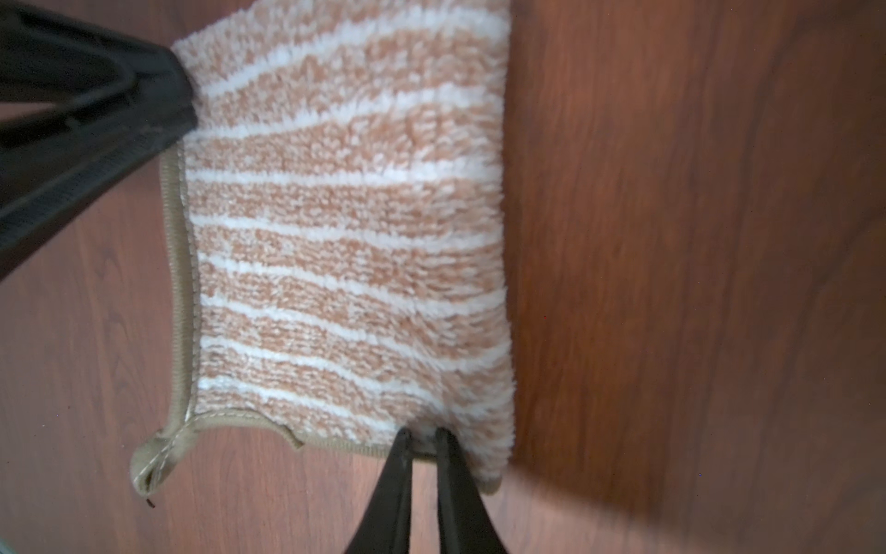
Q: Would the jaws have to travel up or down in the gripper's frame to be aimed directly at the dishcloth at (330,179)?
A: up
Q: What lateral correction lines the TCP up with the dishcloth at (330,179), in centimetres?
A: left by 3 centimetres
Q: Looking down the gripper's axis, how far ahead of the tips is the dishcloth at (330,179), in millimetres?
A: 25 millimetres
